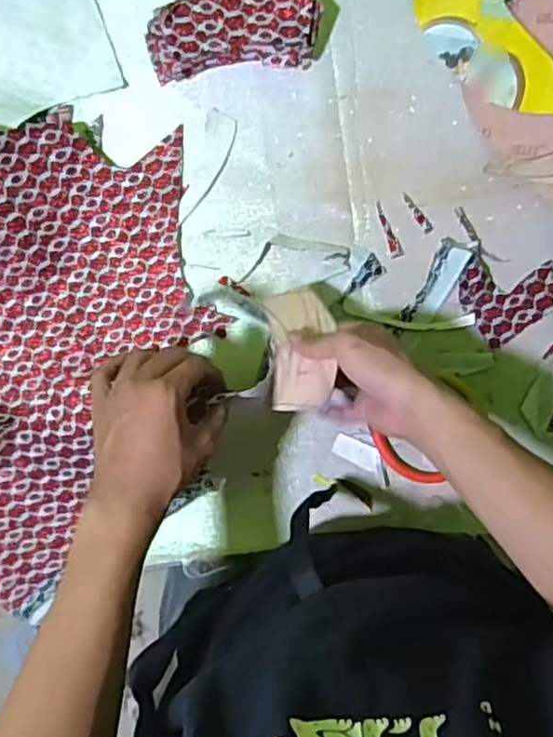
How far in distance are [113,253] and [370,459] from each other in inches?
12.83

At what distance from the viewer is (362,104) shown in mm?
643

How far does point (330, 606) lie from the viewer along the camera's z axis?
1.376 ft

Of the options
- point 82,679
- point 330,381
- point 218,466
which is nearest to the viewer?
point 82,679

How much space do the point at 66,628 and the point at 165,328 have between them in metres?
0.317

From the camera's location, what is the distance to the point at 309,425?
2.148ft

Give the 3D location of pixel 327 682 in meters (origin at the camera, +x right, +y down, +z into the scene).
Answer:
(0.025, 0.159, 0.329)

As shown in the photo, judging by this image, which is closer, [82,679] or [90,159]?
[82,679]

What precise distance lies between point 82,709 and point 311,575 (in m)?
0.170

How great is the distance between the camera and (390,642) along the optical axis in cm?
37.0

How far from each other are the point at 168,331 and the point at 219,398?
14.5 cm

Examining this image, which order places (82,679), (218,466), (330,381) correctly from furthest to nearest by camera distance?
1. (218,466)
2. (330,381)
3. (82,679)

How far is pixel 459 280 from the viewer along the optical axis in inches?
25.12

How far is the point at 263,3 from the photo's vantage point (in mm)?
601

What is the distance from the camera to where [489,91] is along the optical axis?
615 mm

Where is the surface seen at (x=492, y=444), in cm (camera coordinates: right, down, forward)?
(14.9, 5.3, 45.7)

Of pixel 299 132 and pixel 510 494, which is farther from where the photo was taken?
pixel 299 132

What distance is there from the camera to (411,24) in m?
0.631

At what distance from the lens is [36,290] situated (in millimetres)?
641

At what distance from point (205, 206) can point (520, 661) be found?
47.8cm

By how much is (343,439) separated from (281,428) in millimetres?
62

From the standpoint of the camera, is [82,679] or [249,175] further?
[249,175]

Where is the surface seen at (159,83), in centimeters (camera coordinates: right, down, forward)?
(-11.3, -27.6, 64.3)
